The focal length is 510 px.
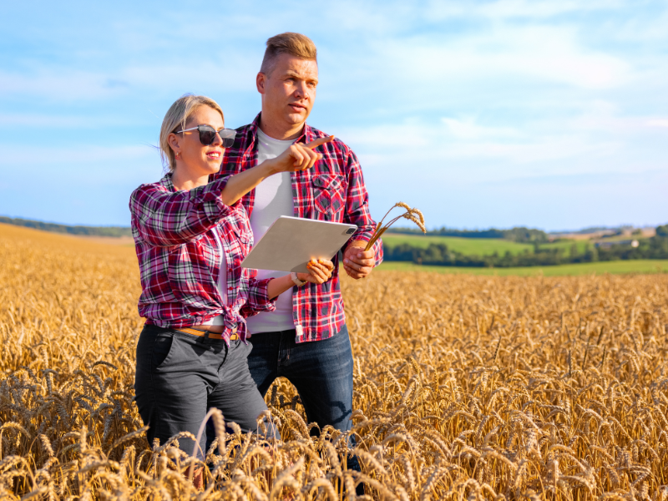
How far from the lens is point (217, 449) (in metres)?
2.81

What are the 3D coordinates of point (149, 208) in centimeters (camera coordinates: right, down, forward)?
(-80, -18, 220)

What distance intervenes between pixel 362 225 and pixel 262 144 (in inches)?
31.0

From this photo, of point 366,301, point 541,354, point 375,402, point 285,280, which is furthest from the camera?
point 366,301

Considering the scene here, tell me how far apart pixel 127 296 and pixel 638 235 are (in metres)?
56.5

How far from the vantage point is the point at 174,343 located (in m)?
2.28

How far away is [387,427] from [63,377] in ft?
8.96

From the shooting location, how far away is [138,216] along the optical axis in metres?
2.27

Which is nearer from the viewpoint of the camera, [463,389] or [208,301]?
[208,301]

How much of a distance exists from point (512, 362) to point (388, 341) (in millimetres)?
1505

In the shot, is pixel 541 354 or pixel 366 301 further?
pixel 366 301

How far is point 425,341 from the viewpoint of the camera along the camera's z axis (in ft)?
17.1

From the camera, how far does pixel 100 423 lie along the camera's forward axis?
3242 millimetres

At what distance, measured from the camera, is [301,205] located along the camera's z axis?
2973 millimetres

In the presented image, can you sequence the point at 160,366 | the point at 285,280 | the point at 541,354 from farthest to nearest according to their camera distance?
the point at 541,354 > the point at 285,280 > the point at 160,366

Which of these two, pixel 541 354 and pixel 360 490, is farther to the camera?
pixel 541 354

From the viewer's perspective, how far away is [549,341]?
5.21m

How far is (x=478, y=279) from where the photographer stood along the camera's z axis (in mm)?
17375

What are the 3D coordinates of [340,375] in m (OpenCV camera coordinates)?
(0.04, 0.73, 2.98)

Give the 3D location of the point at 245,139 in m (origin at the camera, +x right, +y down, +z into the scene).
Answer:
(-0.54, -0.67, 3.10)

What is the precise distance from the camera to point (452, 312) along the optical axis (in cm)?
729

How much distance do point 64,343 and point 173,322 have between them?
9.77 feet

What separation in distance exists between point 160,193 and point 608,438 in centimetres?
291
